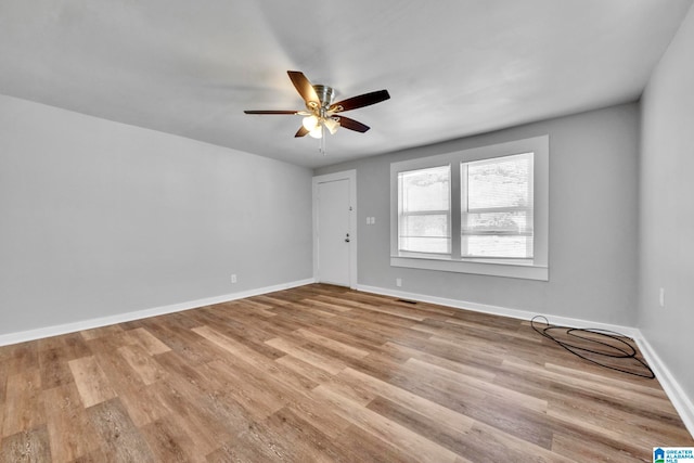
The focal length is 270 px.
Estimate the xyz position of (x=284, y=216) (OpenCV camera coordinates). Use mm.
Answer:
(-1178, -287, 5062)

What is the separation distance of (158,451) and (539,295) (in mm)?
3707

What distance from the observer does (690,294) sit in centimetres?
154

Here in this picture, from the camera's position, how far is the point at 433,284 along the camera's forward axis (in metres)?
4.02

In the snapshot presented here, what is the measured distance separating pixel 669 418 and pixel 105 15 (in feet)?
13.3

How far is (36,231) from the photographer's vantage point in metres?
2.74

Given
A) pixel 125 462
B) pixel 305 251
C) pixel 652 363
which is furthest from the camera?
pixel 305 251

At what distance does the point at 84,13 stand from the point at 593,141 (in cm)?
436

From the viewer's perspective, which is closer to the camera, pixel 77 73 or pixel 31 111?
pixel 77 73

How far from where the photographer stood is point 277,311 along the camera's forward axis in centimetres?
364

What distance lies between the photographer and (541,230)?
312 cm

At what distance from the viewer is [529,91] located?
245 centimetres

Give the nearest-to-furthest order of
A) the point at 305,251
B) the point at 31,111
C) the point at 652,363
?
the point at 652,363 < the point at 31,111 < the point at 305,251

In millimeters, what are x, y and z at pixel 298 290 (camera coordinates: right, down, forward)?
(-887, 1076, 4926)

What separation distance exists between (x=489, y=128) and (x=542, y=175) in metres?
0.83

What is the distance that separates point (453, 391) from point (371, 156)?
3.74 meters

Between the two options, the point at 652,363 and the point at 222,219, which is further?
the point at 222,219

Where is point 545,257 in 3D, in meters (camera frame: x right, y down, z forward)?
(2.31, 0.30, 3.11)

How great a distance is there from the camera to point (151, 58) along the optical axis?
1.98 m

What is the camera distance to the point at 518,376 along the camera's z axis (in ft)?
6.60

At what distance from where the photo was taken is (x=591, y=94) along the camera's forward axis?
8.21 feet

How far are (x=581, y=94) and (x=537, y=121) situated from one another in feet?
2.11
